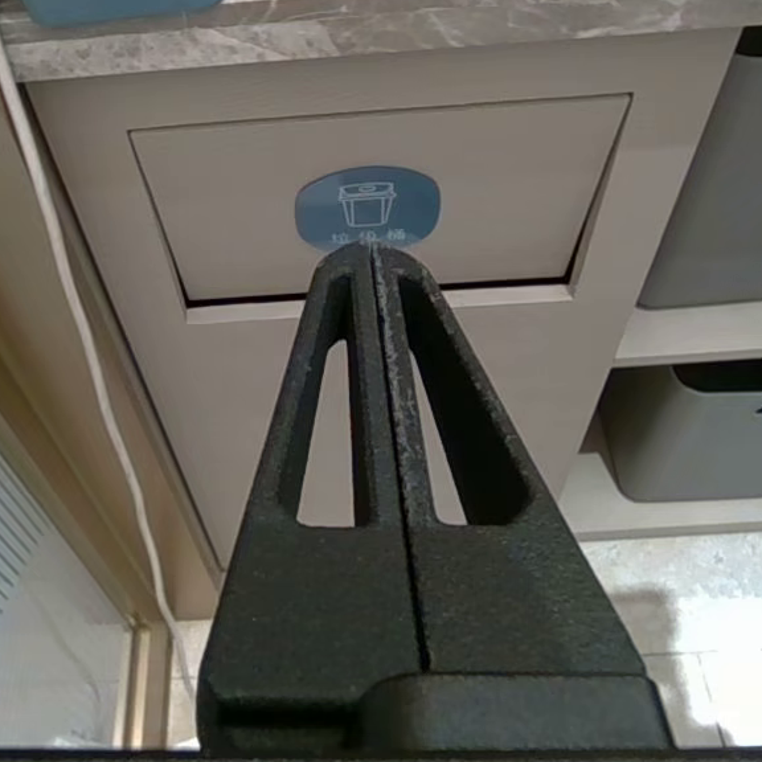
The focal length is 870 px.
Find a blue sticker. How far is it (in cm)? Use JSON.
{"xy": [368, 201], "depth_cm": 59.3}
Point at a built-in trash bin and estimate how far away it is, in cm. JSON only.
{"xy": [726, 429], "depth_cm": 92.9}
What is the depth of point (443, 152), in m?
0.553
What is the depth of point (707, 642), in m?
1.044
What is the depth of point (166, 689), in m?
1.049
